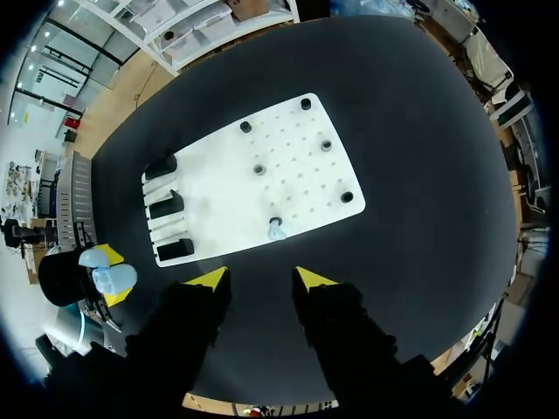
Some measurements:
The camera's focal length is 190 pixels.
Q1. Is the separation between the point seen at (277, 231) and the camera under 10 inches?
A1. Yes.

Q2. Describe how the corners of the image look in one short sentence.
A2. The corners are dark, as in a wide-angle fisheye view.

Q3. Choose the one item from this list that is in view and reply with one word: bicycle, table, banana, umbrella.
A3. Table

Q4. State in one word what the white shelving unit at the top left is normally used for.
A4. Storage

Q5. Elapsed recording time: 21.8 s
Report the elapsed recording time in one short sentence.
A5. The elapsed recording time is 21.8 s.

